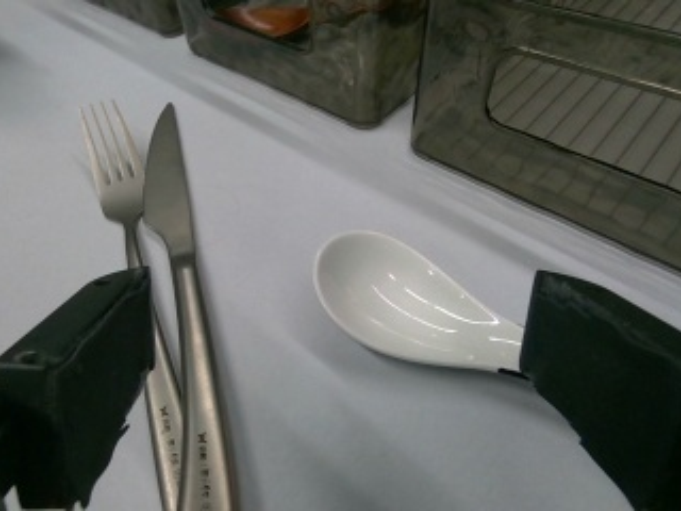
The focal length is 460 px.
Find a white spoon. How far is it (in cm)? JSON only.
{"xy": [411, 305], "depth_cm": 15.3}
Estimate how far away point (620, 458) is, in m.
0.069
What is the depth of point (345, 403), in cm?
14.6
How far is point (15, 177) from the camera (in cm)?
23.6
